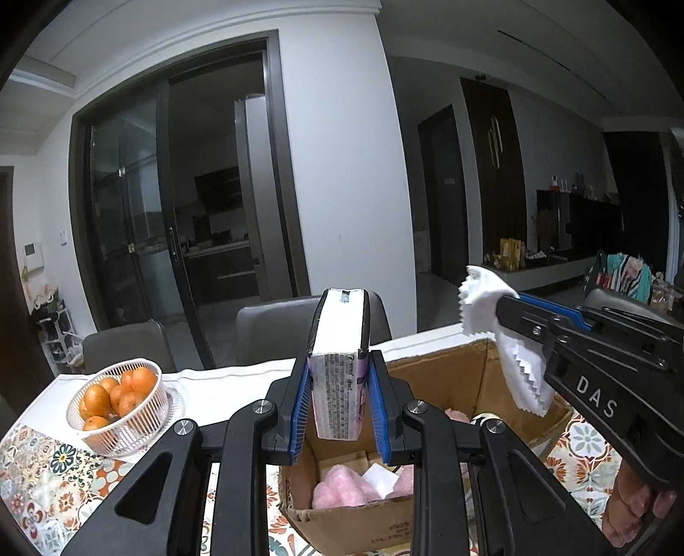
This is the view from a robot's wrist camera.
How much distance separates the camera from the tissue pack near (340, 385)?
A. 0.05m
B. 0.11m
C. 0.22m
B. 0.11m
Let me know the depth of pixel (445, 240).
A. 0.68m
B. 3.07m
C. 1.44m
B. 3.07m
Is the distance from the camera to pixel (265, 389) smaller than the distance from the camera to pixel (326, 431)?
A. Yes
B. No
B. No
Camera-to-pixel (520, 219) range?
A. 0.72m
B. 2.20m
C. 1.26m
B. 2.20m
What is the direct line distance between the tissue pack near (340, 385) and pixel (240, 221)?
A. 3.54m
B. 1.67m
A. 3.54m
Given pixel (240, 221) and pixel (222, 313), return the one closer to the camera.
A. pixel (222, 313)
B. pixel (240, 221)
A. pixel (222, 313)
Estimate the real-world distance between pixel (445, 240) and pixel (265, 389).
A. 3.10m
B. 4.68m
A. 3.10m
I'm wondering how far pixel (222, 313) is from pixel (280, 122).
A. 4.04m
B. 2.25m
B. 2.25m
